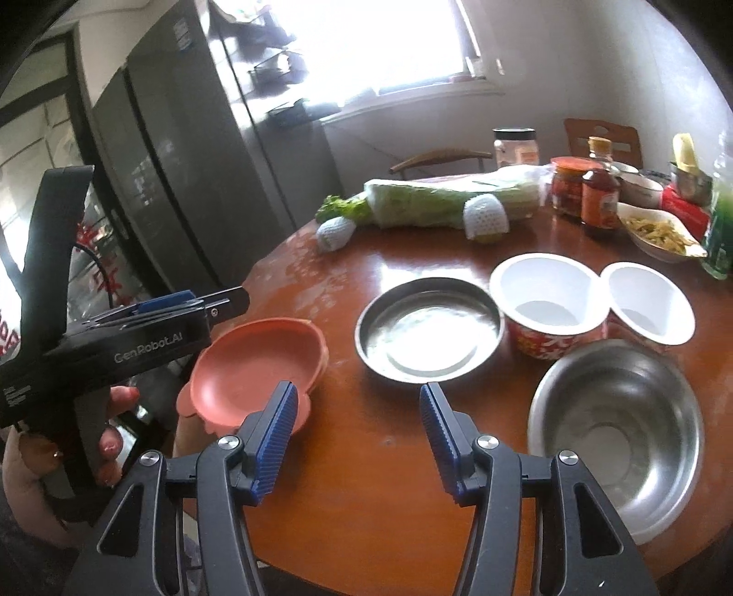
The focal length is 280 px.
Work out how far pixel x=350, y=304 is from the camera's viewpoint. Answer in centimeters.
approximately 34.9 centimeters
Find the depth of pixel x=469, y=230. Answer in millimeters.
approximately 355 millimeters
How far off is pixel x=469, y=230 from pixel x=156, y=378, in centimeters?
approximately 154.7 centimeters
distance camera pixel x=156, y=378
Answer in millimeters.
approximately 1180 millimeters
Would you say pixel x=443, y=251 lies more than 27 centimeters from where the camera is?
yes
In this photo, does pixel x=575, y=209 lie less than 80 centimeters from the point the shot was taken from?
yes
